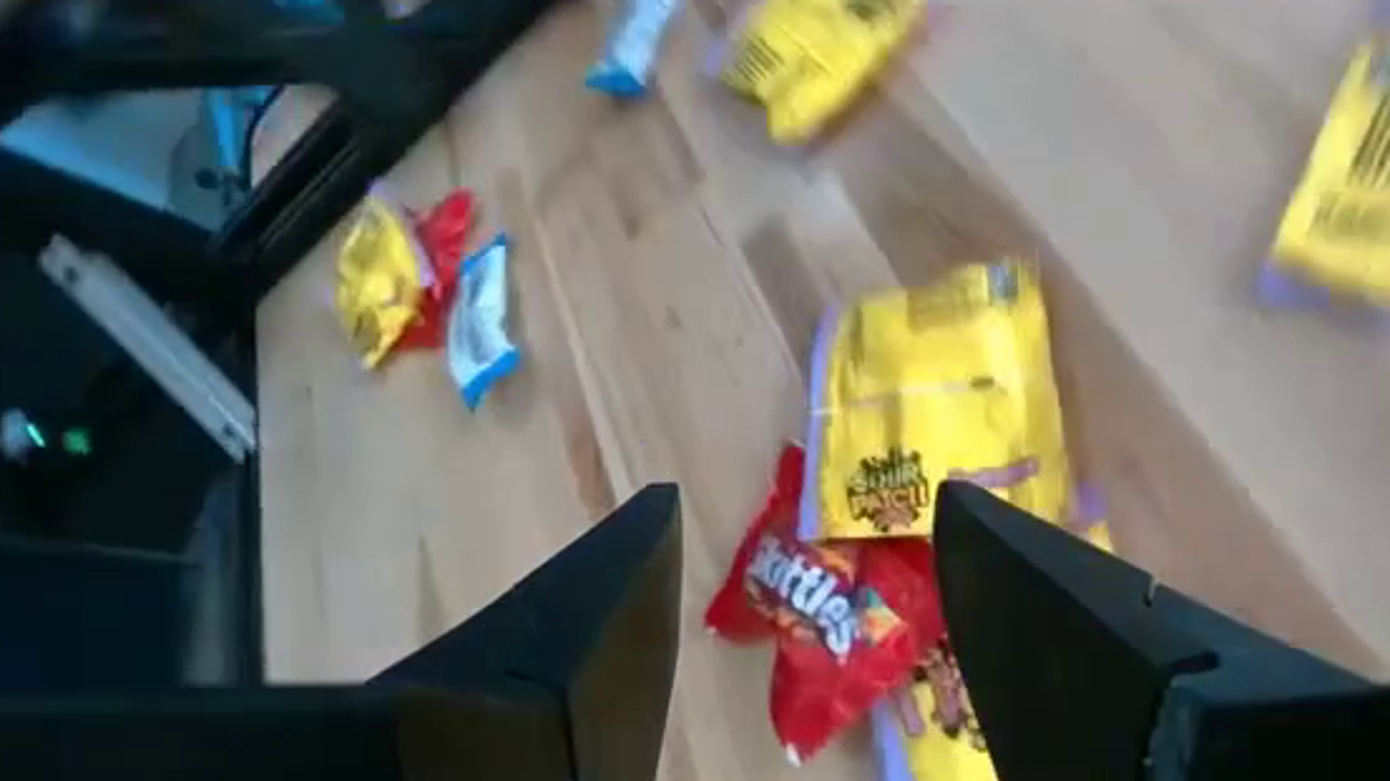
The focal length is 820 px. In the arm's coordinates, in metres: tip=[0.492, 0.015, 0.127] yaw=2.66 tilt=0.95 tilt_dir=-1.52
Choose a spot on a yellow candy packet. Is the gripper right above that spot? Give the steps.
Yellow candy packet: at (383, 267)
Where the gripper would land: (1085, 623)
Error right in the picture ≈ -0.309 m
Error up in the picture ≈ 0.195 m
Picture right, in the arm's axes = (cos(yaw), sin(yaw)) = (cos(2.66), sin(2.66)) = (-0.886, 0.463)
Picture up, in the arm's axes = (-sin(yaw), cos(yaw)) = (-0.463, -0.886)
Move = error right × picture right + error up × picture up = -0.309 × (-0.886, 0.463) + 0.195 × (-0.463, -0.886) = (0.183, -0.316) m
Goal = tip + move = (0.492, 0.015) + (0.183, -0.316) = (0.675, -0.301) m
Length of the move = √(0.183² + (-0.316)²) = 0.365 m
Lined up (within 0.02 m)? 0.365 ≥ 0.02, so no
